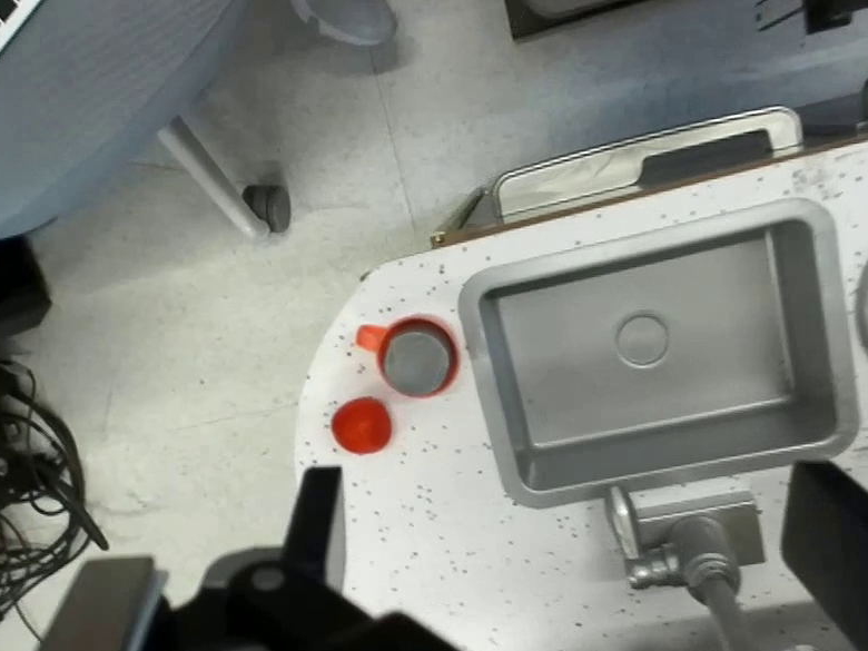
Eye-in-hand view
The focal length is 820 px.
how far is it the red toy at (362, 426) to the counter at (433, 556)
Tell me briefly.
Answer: That's roughly 5.1 inches.
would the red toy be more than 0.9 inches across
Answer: yes
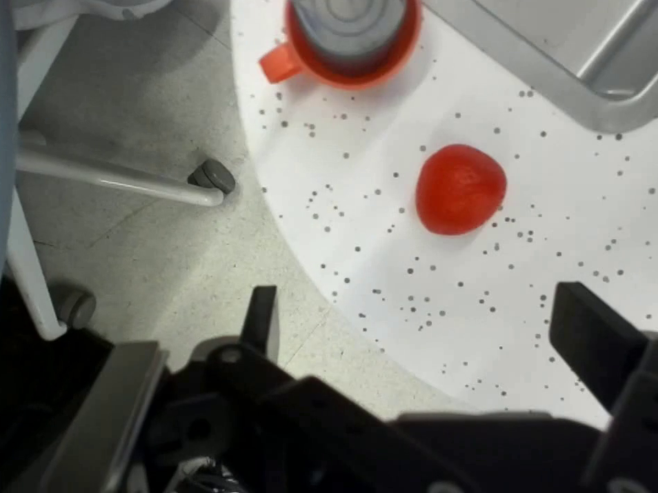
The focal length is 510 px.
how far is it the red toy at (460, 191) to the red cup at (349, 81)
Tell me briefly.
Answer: That's roughly 3.0 inches.
